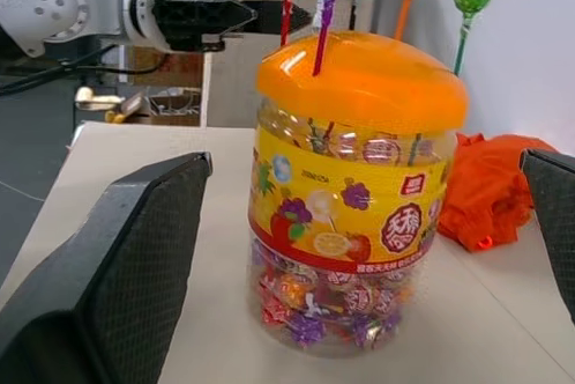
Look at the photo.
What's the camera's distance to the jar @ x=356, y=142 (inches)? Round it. 11 in
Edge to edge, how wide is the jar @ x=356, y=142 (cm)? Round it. 14 cm
